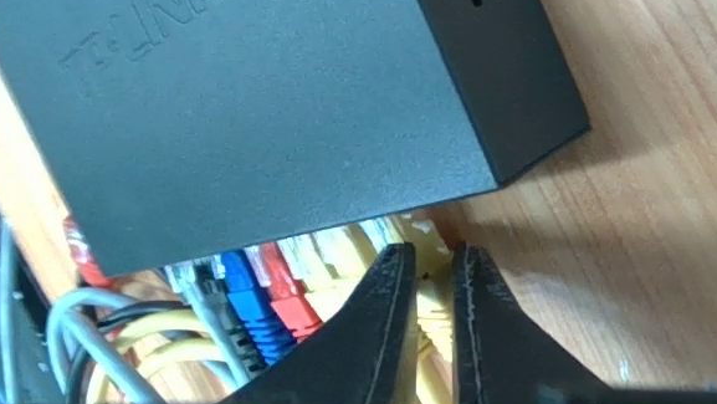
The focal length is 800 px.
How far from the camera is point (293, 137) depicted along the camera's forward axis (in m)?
0.139

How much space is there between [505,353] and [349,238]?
0.240 feet

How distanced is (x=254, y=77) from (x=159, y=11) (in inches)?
1.07

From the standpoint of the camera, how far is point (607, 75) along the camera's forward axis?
0.389 ft

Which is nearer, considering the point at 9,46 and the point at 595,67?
the point at 595,67

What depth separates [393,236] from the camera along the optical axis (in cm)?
15.5

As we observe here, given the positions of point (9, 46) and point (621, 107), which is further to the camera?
point (9, 46)

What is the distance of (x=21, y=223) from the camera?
1.179 feet

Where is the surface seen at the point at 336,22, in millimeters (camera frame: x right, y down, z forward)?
(-3, -27, 121)

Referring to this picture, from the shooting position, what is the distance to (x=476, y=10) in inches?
4.45

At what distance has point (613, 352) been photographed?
0.464ft

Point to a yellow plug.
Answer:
(435, 318)

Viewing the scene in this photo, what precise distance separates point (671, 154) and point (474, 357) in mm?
49

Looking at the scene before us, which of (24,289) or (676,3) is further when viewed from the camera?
(24,289)

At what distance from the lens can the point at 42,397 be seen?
442 millimetres

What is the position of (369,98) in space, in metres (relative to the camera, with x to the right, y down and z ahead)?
(0.002, -0.016, 0.122)

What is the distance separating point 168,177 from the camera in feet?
0.582

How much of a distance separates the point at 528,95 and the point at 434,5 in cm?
2.0
